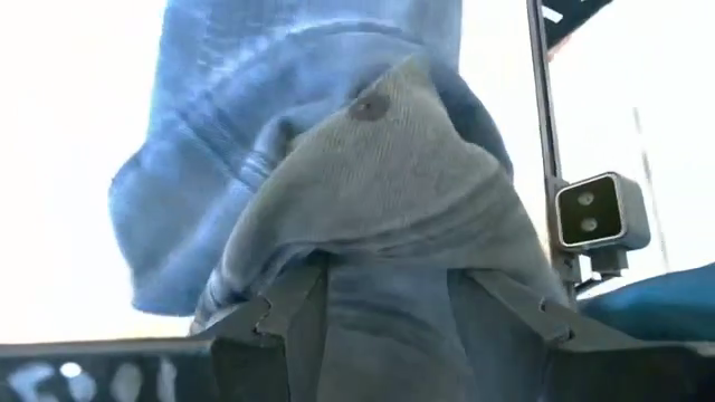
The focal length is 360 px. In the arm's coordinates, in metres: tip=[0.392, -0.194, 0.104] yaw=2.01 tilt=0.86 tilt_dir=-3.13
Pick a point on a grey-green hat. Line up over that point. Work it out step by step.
Grey-green hat: pixel (385, 323)
Where the gripper would land: (394, 267)
Gap right in the picture ≈ -0.001 m
Gap up in the picture ≈ -0.015 m
Picture right, in the arm's axes = (cos(yaw), sin(yaw)) = (cos(2.01), sin(2.01)) = (-0.425, 0.905)
Picture up, in the arm's axes = (-sin(yaw), cos(yaw)) = (-0.905, -0.425)
Move = gap right × picture right + gap up × picture up = -0.001 × (-0.425, 0.905) + (-0.015) × (-0.905, -0.425) = (0.014, 0.005) m
Target = tip + move = (0.392, -0.194) + (0.014, 0.005) = (0.406, -0.189) m
Distance to move = √(0.014² + 0.005²) = 0.015 m
Lined up before moving (within 0.02 m)? 0.015 < 0.02, so yes
